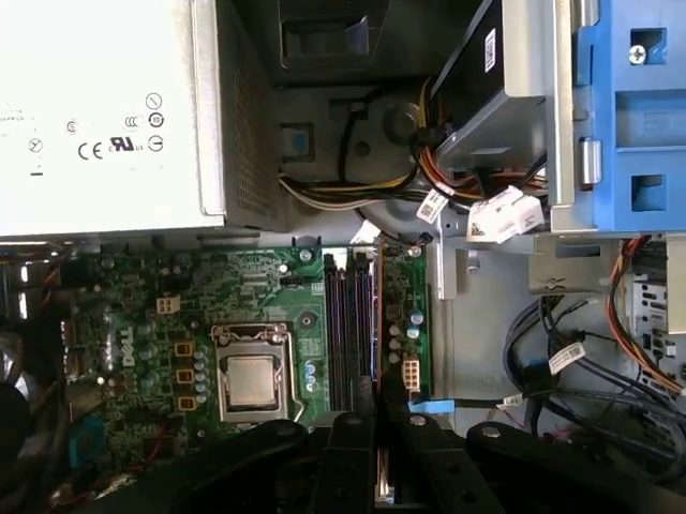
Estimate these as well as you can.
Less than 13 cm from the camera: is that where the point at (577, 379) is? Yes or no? No.
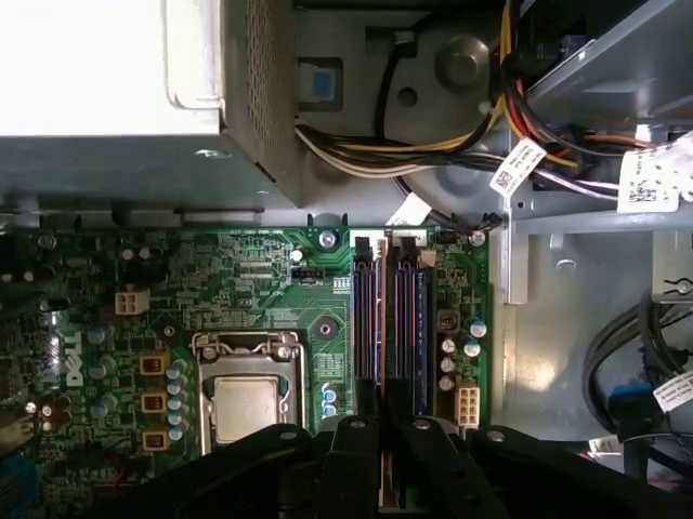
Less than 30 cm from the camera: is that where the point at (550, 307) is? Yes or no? Yes.
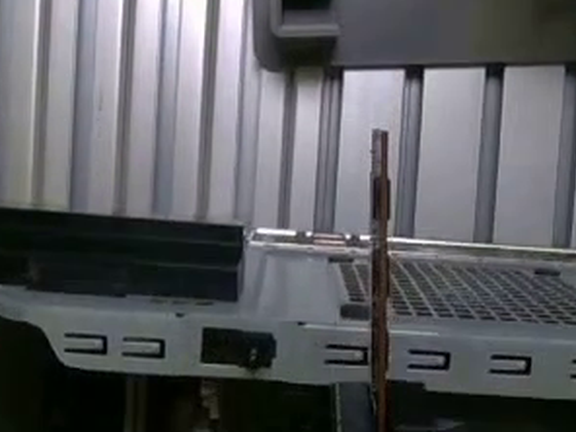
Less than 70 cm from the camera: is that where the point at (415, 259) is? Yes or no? Yes.
